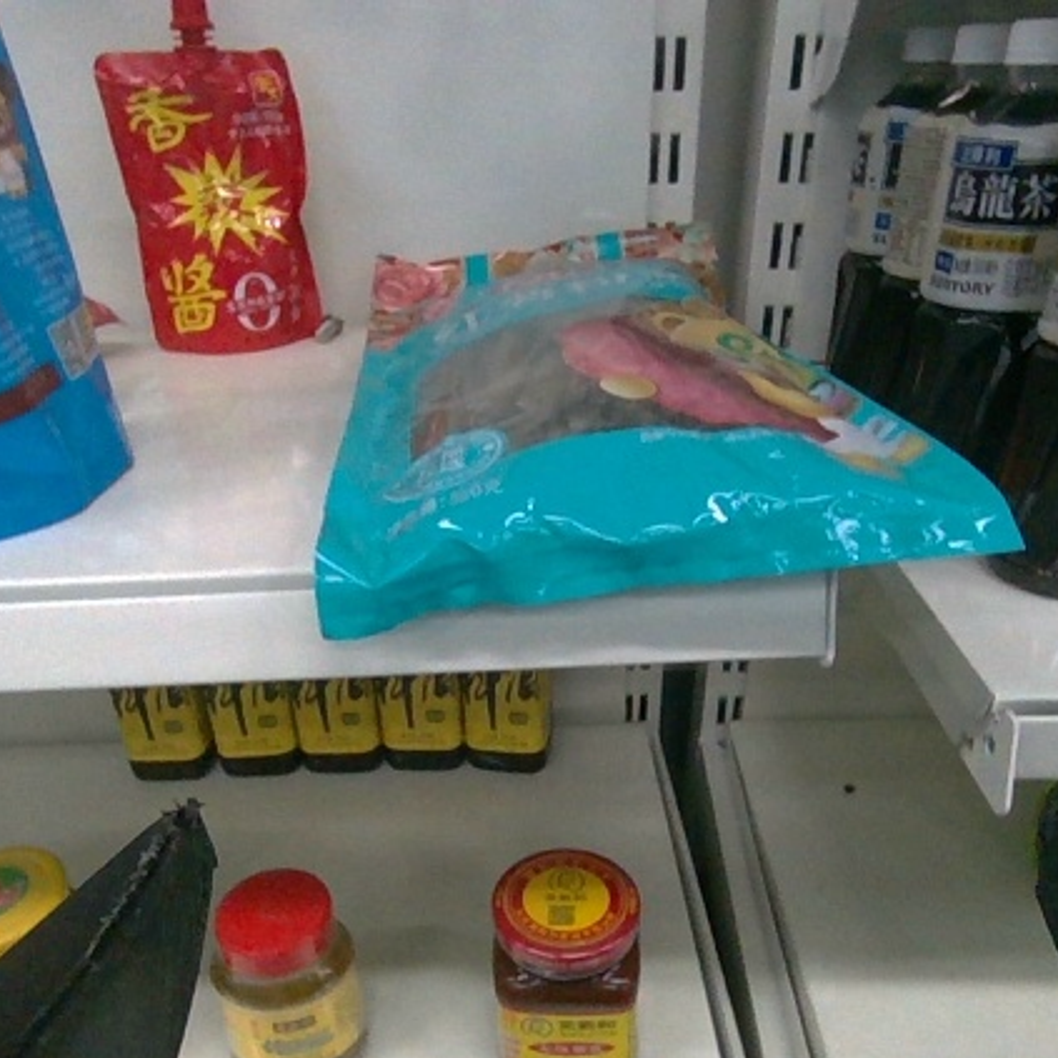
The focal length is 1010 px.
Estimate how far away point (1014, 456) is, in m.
0.414
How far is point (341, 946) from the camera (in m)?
0.485
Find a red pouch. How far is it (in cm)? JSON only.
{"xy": [201, 118], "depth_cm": 51.4}
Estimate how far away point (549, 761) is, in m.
0.742
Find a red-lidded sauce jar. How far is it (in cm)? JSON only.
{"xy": [564, 906], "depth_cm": 47.1}
